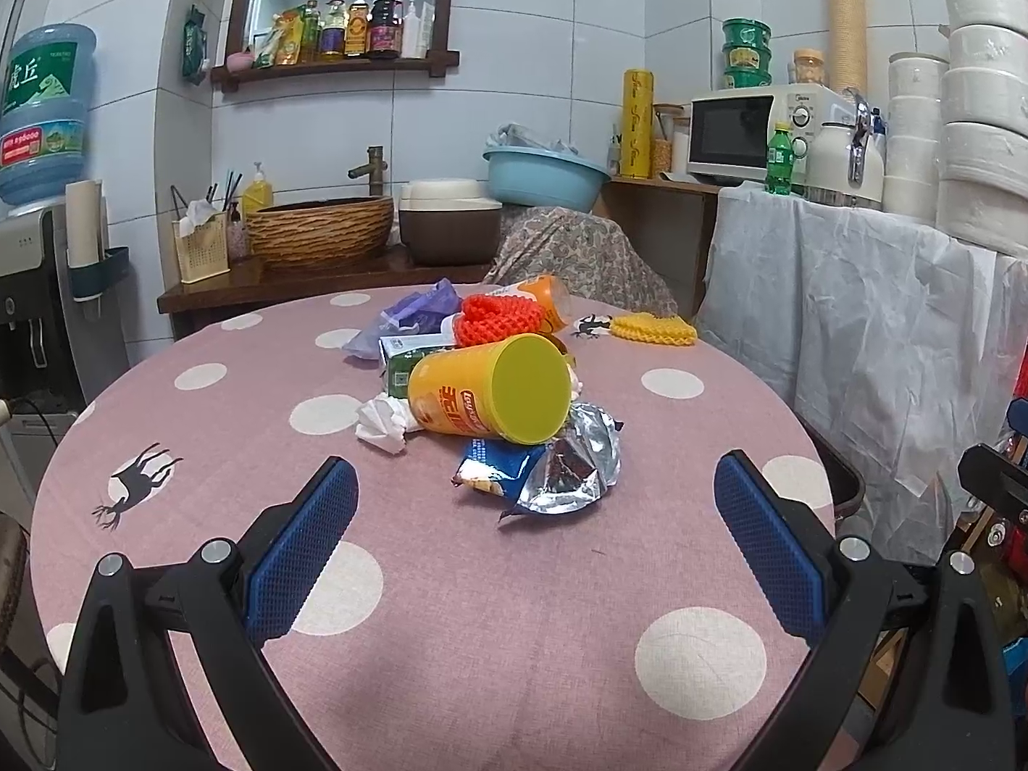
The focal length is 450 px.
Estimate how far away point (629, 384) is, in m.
0.452
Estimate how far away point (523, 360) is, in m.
0.274
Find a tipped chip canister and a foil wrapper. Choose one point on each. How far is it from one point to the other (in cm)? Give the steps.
Tipped chip canister: pixel (495, 390), depth: about 25.7 cm
Foil wrapper: pixel (571, 468), depth: about 25.8 cm
Difference in the image plane: about 6.6 cm
Depth difference = 25.8 - 25.7 = 0.1 cm
Straight-line distance = sqrt(difference in the image plane^2 + depth difference^2) = sqrt(6.6^2 + 0.1^2) = 6.6 cm
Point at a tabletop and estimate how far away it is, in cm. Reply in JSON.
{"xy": [463, 606], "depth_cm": 19.8}
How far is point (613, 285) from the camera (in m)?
1.120
